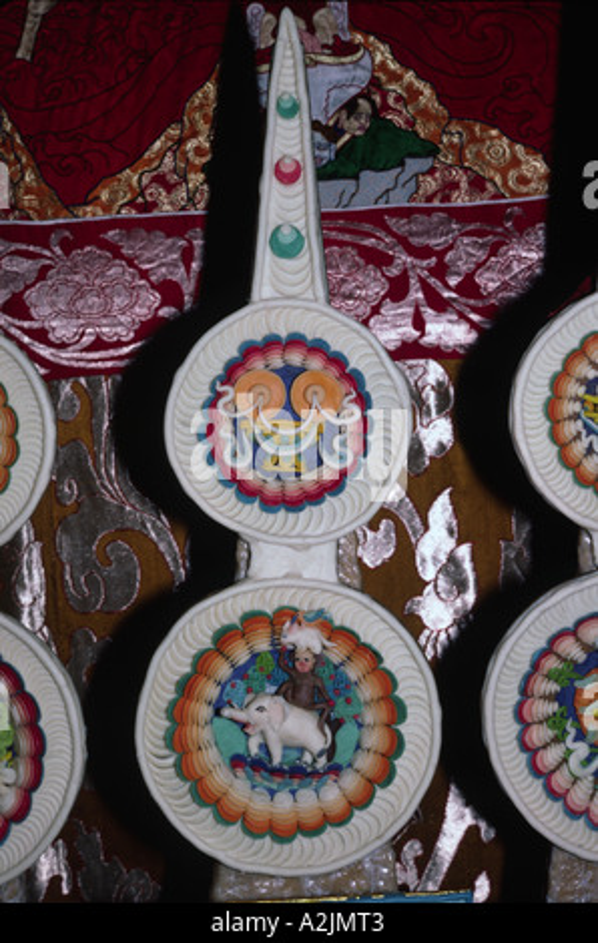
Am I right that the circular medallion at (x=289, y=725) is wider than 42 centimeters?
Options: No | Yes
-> No
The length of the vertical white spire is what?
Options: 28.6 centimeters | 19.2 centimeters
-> 19.2 centimeters
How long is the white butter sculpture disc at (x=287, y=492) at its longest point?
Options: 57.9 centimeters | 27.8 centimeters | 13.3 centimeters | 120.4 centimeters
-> 57.9 centimeters
